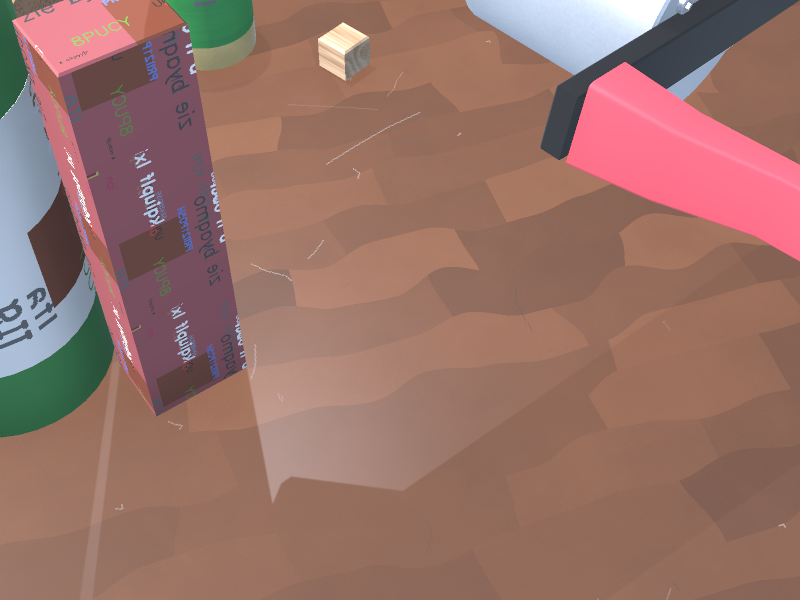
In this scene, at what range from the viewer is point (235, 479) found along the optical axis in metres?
0.47

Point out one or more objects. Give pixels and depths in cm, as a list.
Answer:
- box (139, 186): 39.9 cm

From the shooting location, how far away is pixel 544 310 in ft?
1.74

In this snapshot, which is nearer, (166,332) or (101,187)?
(101,187)

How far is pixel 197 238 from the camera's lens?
434 millimetres

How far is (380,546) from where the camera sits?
0.45 metres

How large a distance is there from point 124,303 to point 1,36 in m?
0.11

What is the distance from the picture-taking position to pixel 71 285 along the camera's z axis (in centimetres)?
45.6

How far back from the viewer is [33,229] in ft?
1.38

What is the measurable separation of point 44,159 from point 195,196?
0.06 metres

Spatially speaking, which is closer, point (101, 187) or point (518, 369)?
point (101, 187)

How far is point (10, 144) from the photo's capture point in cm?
39.1

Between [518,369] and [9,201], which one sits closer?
[9,201]

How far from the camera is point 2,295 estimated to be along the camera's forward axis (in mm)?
425

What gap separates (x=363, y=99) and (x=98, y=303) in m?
0.20

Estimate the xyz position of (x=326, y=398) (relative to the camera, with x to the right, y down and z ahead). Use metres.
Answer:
(-0.032, 0.042, 0.499)

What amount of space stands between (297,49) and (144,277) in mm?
257

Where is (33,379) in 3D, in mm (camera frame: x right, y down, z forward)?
(-147, 32, 465)
